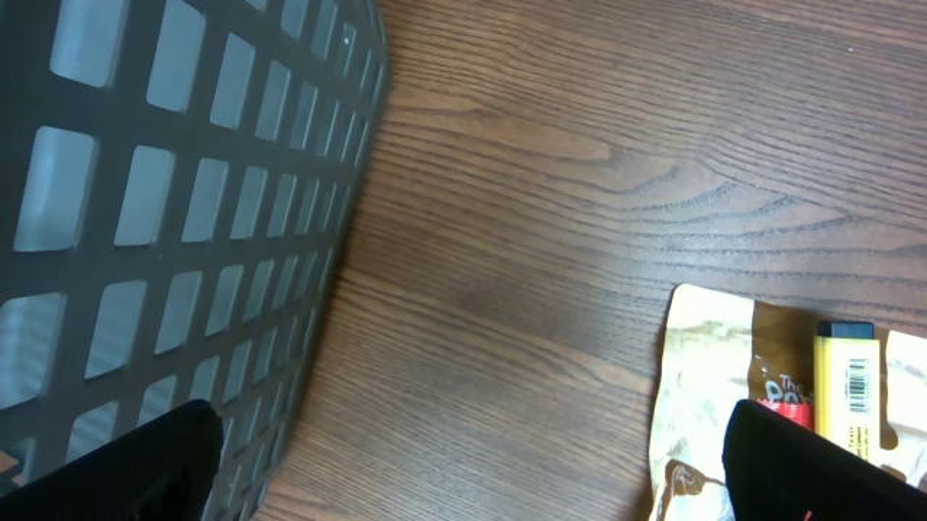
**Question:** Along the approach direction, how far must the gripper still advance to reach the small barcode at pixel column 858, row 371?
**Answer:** About 10.5 cm, forward only.

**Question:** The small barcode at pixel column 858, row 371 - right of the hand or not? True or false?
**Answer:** true

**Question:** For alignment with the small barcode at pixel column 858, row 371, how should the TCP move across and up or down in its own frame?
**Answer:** It's 18.6 cm to the right and 7.1 cm down.

